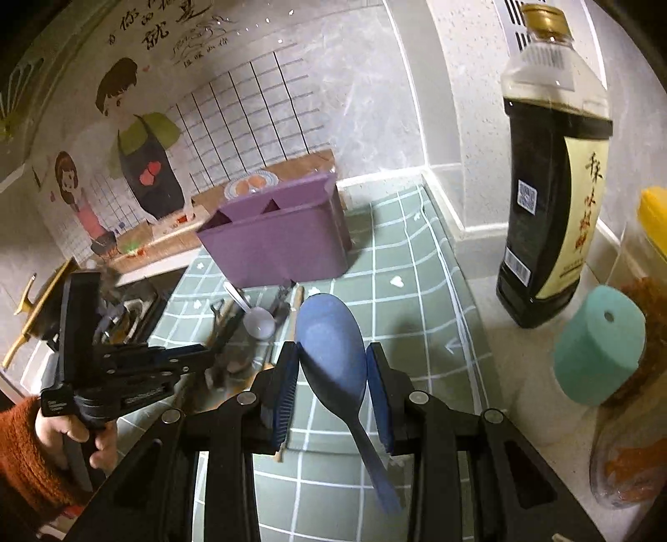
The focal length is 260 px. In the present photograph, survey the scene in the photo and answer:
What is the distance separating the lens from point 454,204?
0.252 m

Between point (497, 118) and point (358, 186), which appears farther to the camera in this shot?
point (358, 186)

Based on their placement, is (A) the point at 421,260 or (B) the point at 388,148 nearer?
(A) the point at 421,260

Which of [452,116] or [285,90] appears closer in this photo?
[452,116]

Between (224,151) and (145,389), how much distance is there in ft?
1.317

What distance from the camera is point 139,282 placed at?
0.380 m

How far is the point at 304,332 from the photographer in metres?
0.123

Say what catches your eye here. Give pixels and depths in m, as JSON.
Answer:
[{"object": "green mat", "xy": [417, 258], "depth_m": 0.290}, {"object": "purple box", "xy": [275, 242], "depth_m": 0.284}, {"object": "blue spoon", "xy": [333, 346], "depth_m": 0.113}]

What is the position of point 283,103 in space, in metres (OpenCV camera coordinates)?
(-0.076, -0.279, 0.323)

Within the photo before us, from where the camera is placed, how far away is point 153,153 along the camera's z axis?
1.251 feet

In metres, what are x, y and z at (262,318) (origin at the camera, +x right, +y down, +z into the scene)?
(-0.084, 0.043, 0.300)

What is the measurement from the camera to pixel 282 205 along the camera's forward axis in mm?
330

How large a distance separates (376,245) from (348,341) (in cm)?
24.3

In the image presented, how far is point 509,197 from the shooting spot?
196 mm

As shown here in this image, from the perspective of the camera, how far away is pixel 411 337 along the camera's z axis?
22.4 centimetres

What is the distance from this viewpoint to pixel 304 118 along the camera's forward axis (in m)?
0.340

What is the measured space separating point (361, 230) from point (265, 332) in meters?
0.203

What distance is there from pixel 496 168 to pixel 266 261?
27.5 cm
